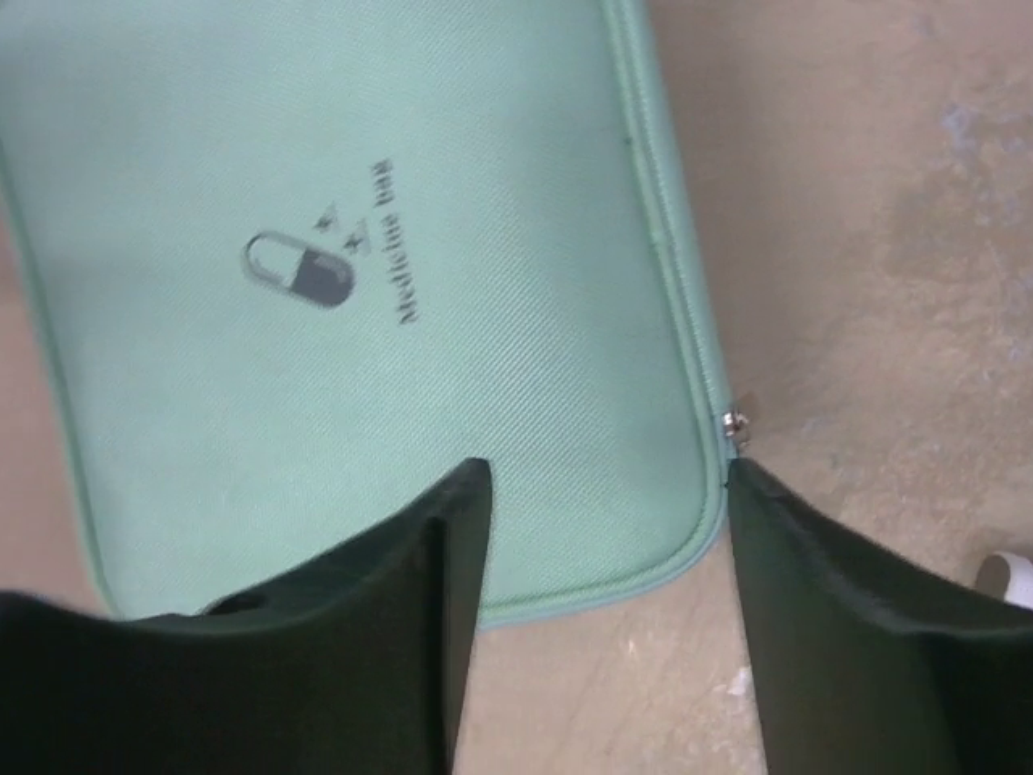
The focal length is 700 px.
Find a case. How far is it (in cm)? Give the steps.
Position in the image: (344, 192)
Endpoints: (33, 312), (709, 312)
Span in pixels = 709 − 33 = 676 px
Actual span ≈ 23.2 cm
Depth = focal length × actual span ÷ span in pixels = 700 × 23.2 ÷ 676 = 24.0 cm
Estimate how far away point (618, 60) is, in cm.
22.1
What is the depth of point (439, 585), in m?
0.102
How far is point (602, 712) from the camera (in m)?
0.320
